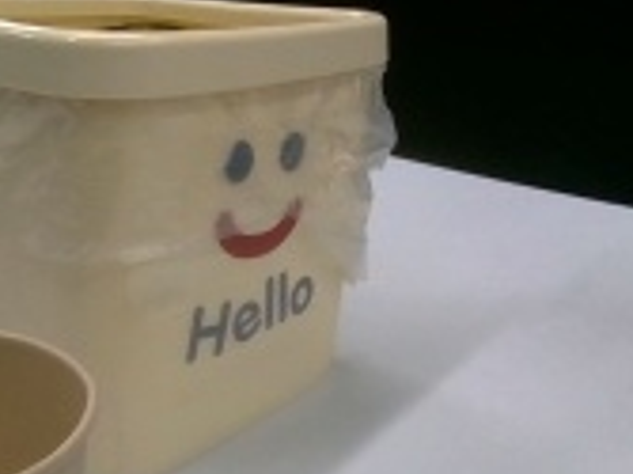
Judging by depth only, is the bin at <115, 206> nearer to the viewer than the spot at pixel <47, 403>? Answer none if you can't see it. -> No
